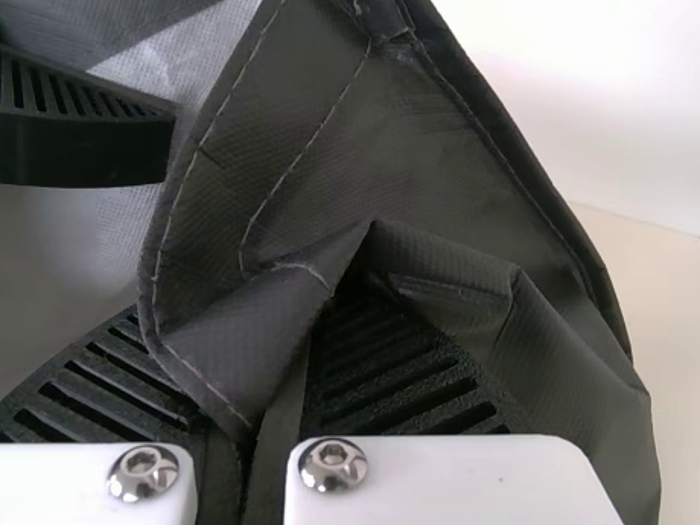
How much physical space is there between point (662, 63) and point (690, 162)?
8.2cm

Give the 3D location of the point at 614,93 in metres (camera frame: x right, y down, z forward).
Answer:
(0.169, -0.108, 0.388)

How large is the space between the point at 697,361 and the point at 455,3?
0.285m

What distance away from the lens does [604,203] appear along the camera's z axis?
0.478 meters

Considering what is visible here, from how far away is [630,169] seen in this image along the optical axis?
435 millimetres

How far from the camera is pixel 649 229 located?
467 millimetres

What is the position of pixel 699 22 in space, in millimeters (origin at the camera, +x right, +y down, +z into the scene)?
(185, -127, 321)

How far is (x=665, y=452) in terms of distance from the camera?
0.382m

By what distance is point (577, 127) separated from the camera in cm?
42.7

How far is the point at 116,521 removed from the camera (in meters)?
0.061

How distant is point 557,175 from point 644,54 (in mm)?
138

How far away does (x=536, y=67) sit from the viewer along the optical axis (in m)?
0.403

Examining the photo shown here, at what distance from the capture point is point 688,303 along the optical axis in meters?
0.428

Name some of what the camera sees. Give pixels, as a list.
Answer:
- bag (391, 168)
